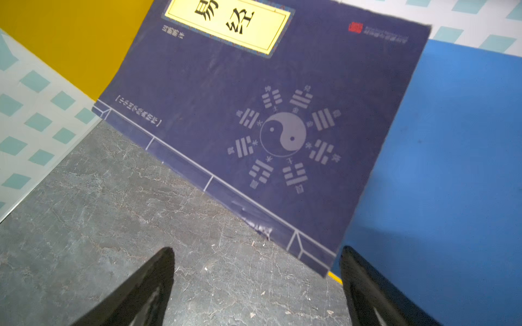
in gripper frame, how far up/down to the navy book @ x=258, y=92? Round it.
The gripper should go 7 centimeters up.
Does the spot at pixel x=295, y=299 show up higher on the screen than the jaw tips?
No.
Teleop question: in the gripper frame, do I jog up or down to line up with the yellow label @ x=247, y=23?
It's up.
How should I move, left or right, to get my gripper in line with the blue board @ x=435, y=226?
For the blue board @ x=435, y=226, it's right.
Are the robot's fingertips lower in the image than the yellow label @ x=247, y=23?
Yes.
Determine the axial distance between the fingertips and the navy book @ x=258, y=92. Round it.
Approx. 5 centimeters.
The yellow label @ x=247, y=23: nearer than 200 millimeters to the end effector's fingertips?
yes
